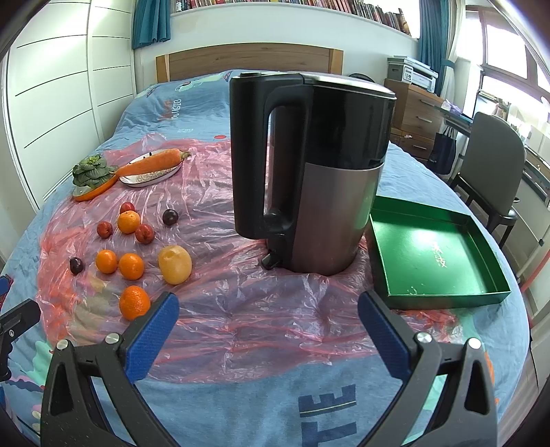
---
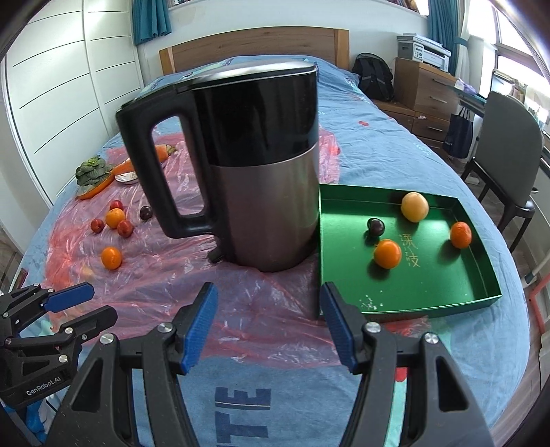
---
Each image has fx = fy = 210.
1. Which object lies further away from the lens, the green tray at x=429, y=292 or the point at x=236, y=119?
It's the green tray at x=429, y=292.
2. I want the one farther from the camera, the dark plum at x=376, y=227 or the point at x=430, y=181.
Probably the point at x=430, y=181.
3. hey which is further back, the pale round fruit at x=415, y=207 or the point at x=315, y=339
My answer is the pale round fruit at x=415, y=207.
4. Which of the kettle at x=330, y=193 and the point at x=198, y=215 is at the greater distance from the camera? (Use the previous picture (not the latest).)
The point at x=198, y=215, by depth.
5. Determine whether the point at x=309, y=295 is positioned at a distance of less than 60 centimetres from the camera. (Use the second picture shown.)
yes
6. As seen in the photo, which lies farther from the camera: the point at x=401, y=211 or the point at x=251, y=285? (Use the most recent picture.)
I'd go with the point at x=401, y=211.
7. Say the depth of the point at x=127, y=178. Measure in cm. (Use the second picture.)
That's 48.1 centimetres.
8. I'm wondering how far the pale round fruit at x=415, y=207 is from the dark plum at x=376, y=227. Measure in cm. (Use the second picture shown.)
~9.0 centimetres
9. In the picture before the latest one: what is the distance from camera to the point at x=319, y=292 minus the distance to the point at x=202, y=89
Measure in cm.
Looks like -73.7 centimetres.
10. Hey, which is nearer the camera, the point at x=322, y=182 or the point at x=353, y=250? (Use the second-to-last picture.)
the point at x=322, y=182
